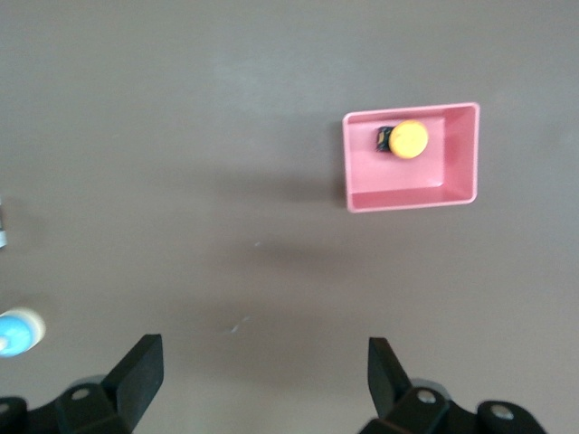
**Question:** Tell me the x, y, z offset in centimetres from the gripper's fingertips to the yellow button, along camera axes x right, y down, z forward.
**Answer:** [13.4, -14.6, 20.2]

